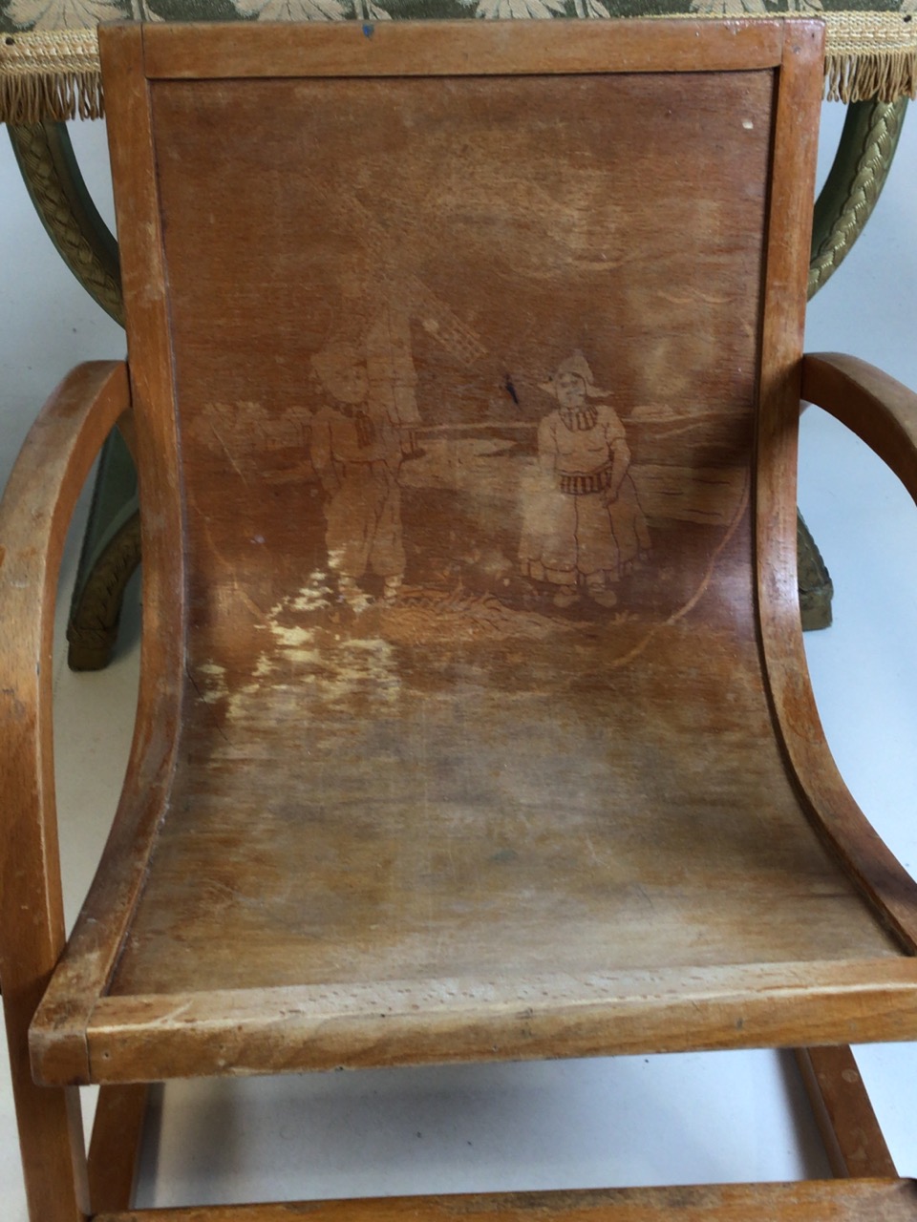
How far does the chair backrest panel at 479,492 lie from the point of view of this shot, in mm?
Approximately 859 millimetres.

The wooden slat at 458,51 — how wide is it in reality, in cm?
My estimate is 2.1 centimetres.

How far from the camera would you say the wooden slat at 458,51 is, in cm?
Approximately 81.7 centimetres.

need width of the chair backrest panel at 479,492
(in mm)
Close to 265 millimetres.

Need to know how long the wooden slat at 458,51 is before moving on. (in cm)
Looks like 30.0 centimetres.

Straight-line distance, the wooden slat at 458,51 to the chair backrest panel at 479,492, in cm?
Roughly 19.2 centimetres.

